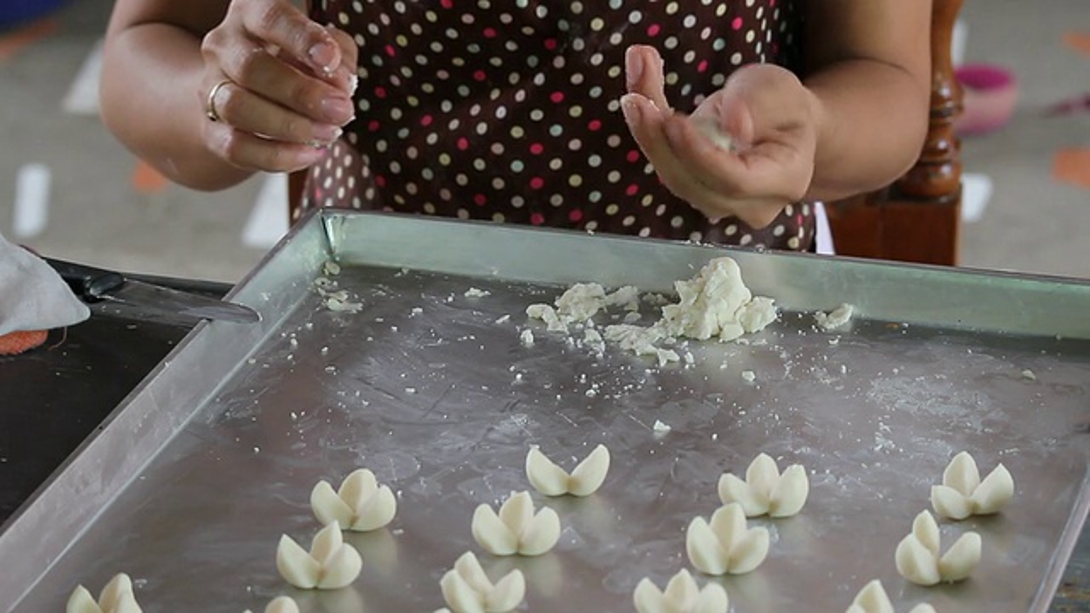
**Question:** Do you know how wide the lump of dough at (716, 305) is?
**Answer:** Side to side, the width of the lump of dough at (716, 305) is about 5 cm.

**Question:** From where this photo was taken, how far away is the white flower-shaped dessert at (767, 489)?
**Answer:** In this image, the depth of the white flower-shaped dessert at (767, 489) is roughly 115 cm.

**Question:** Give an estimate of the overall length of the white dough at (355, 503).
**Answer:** Based on the photo, the length of the white dough at (355, 503) is estimated at 4 cm.

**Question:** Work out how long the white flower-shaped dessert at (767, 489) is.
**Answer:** The longest visible dimension of the white flower-shaped dessert at (767, 489) is 4 cm.

